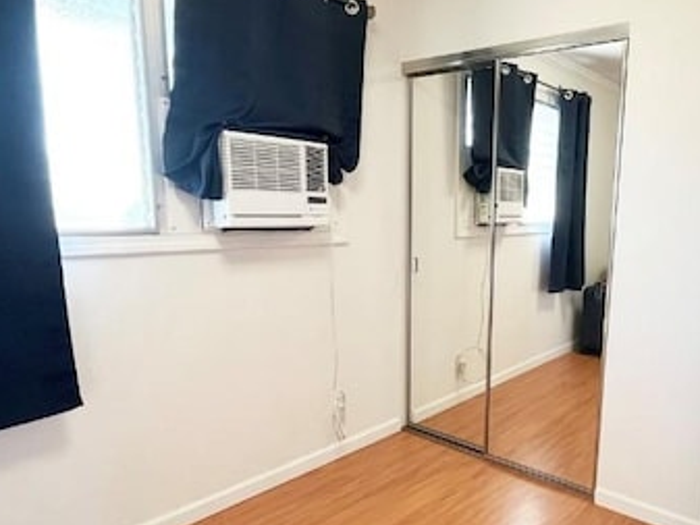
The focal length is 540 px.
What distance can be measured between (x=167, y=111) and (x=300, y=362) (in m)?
1.16

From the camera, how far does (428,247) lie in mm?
2968

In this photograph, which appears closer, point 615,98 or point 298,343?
point 615,98

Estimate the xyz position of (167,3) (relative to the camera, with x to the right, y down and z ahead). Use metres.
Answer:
(-0.60, -0.90, 2.17)

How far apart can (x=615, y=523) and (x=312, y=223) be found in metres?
1.80

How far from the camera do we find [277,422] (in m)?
2.55

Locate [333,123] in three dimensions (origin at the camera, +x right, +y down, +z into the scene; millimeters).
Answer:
(-36, -600, 2483)

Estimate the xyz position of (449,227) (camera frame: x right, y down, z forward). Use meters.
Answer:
(0.57, -0.19, 2.90)

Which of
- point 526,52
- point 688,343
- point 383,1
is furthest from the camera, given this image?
point 383,1

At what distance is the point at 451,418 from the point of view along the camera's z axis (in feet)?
9.85

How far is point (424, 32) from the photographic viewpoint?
9.10ft

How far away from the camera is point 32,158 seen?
6.06 ft

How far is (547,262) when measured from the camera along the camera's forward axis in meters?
2.61

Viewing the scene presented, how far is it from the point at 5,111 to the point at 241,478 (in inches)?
62.2

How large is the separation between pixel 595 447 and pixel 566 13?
1.93m

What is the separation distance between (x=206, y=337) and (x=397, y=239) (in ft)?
3.65

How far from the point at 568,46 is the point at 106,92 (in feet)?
5.66

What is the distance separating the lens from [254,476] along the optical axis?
249cm

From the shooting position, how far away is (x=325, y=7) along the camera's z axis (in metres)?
2.45

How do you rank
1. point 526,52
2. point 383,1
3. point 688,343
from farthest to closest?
point 383,1 → point 526,52 → point 688,343

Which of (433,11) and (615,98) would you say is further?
(433,11)

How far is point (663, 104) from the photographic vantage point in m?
1.86
